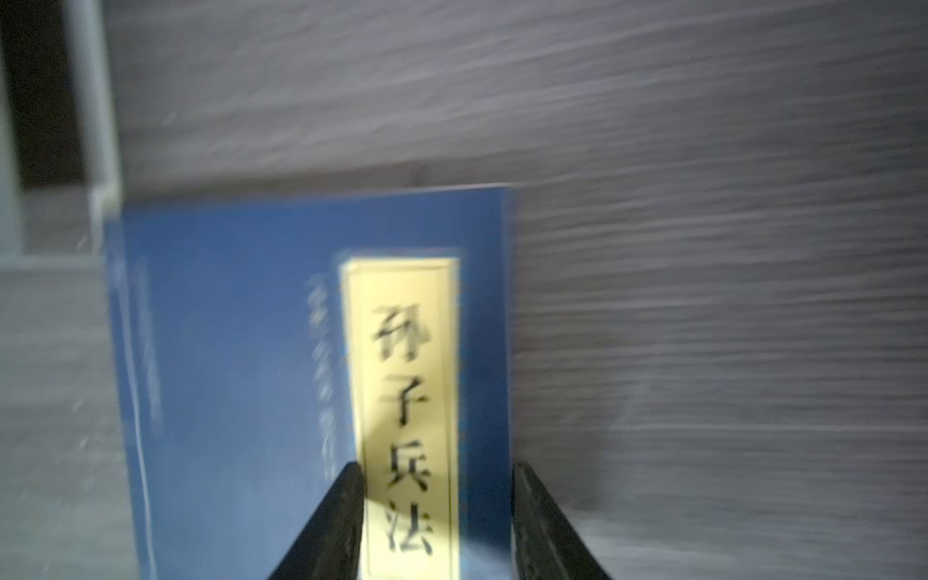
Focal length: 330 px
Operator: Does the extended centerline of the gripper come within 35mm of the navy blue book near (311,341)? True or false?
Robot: False.
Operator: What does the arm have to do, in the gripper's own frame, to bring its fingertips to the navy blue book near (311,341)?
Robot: 37mm left, 34mm up, 16mm forward.
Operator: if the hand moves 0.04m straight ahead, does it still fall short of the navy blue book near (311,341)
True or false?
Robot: False.
